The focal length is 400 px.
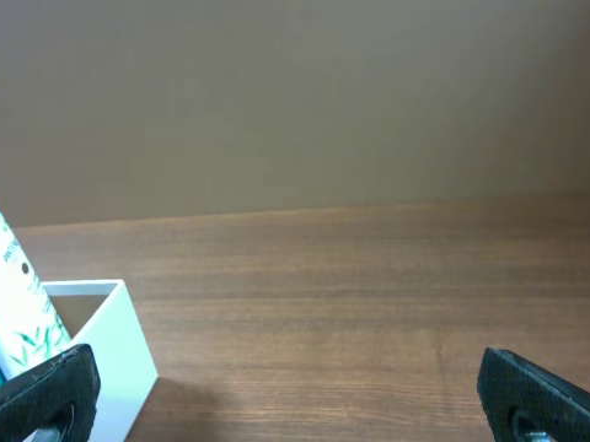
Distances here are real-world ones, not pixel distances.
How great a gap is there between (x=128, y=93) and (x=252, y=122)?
18.3 centimetres

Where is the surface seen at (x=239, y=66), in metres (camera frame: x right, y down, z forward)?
(-0.075, -0.209, 0.540)

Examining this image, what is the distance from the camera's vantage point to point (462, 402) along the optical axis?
11.52 inches

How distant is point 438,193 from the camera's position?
0.599m

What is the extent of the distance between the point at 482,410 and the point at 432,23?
43.9cm

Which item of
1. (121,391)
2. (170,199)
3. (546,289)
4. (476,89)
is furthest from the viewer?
(170,199)

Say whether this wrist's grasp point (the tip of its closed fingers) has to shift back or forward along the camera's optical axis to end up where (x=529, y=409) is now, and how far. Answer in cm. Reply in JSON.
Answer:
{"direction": "back", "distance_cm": 1.8}

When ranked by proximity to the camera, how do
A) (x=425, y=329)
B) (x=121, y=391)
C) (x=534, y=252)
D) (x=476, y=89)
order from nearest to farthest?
(x=121, y=391)
(x=425, y=329)
(x=534, y=252)
(x=476, y=89)

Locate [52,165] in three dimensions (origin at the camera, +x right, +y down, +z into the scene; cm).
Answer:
(-38.8, -8.9, 63.7)

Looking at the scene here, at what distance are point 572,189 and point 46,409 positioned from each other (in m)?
0.683

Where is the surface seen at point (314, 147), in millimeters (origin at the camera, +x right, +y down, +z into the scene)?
(28, -107, 584)

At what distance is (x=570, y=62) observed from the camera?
499 mm

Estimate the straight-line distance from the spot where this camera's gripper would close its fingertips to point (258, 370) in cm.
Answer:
27.0

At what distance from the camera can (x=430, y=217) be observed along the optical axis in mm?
564

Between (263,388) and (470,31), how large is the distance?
0.479m

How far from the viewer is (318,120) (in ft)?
1.851

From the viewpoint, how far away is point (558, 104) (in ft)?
1.720

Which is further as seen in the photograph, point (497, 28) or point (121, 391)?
point (497, 28)

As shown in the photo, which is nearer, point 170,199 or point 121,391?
point 121,391

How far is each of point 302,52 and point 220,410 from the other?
433 millimetres

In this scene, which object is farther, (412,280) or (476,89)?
(476,89)

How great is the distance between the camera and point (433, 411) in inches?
11.39

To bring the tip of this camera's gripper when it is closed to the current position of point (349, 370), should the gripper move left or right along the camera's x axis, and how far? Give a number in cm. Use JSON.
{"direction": "right", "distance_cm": 4.5}

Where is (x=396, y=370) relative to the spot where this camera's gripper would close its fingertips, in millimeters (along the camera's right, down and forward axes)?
(83, 88, 232)

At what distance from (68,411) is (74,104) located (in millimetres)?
614

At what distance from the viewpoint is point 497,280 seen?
41.7 cm

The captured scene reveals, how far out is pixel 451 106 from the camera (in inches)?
21.20
